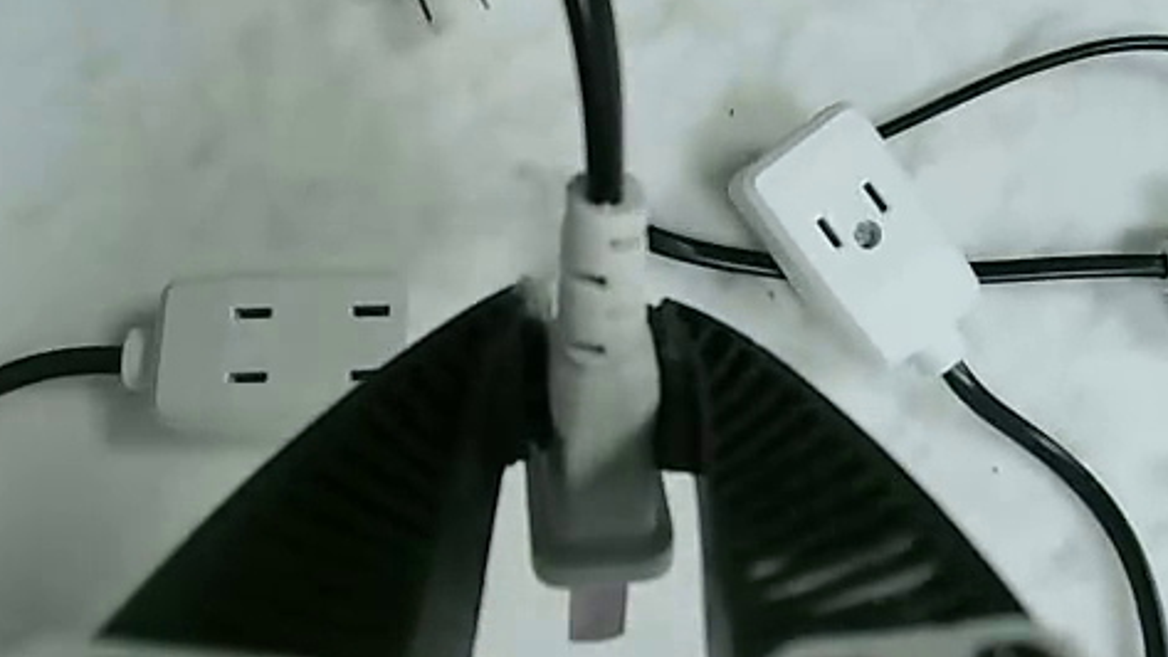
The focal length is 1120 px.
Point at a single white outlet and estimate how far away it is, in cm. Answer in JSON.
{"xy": [855, 225], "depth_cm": 22.6}
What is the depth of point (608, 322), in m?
0.118
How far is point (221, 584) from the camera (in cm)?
8.7
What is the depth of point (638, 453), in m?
0.125
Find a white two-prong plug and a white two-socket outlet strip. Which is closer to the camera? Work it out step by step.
White two-prong plug: pixel (593, 337), depth ≈ 11.9 cm
White two-socket outlet strip: pixel (267, 347), depth ≈ 21.1 cm
Depths: 11.9 < 21.1
Closer: white two-prong plug
